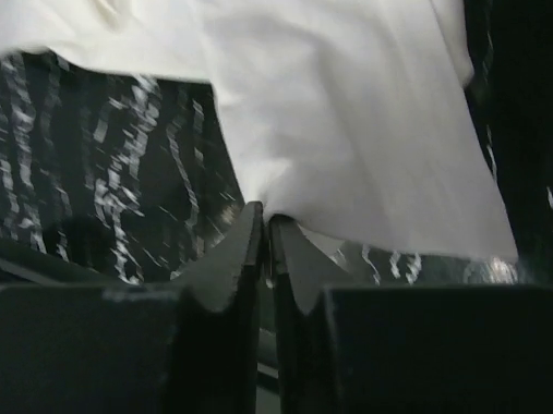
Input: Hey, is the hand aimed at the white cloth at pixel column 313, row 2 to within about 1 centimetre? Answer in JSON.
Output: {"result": false}
